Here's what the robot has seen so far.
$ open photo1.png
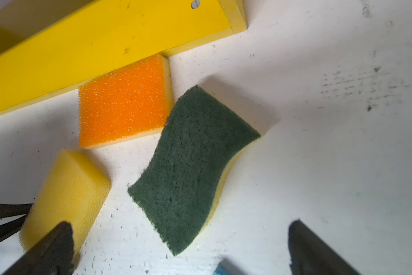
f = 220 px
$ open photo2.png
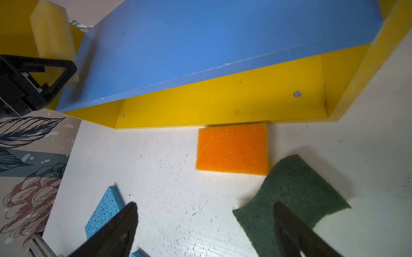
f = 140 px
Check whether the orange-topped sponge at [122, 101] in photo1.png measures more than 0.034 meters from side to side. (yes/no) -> Yes.
